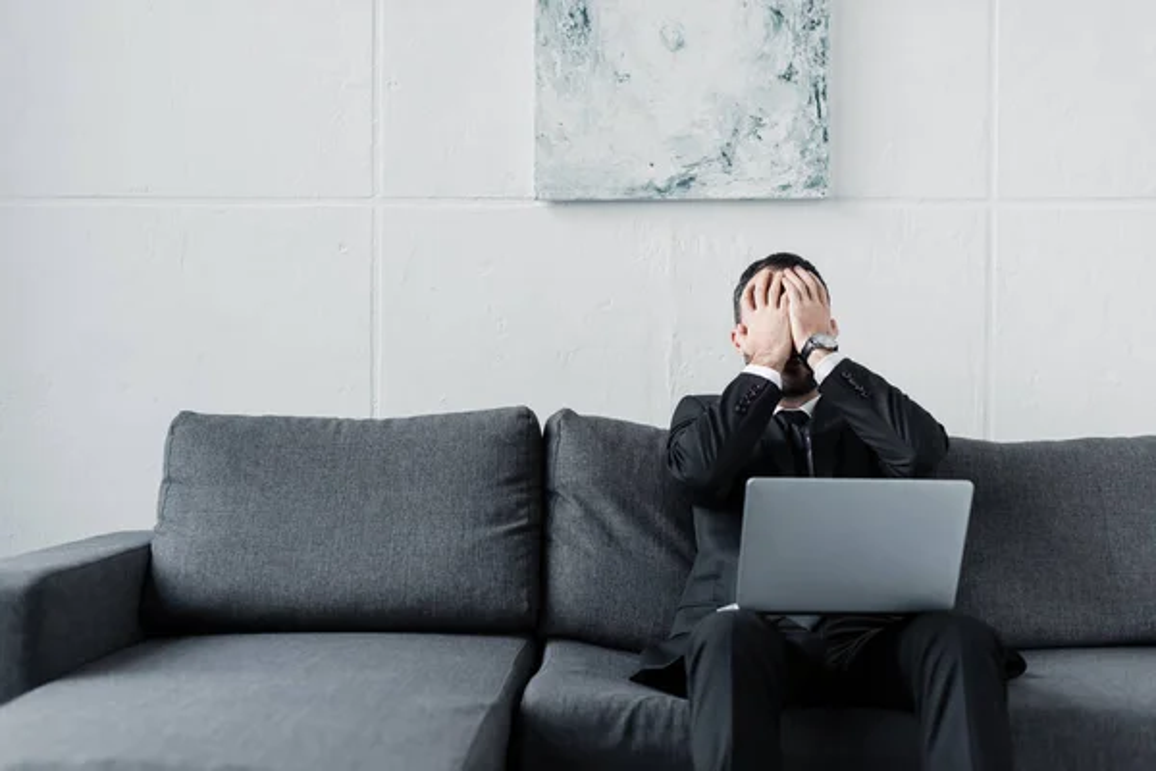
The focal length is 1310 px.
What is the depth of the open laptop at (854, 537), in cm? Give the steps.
Edge pixels: (740, 546), (965, 548)
Physical span ≈ 36.8 cm
Span in the image = sqrt((965 - 740)^2 + (548 - 546)^2) = 225 px
Depth = focal length * physical span / span in the image = 1310 * 36.8 / 225 = 214.3 cm
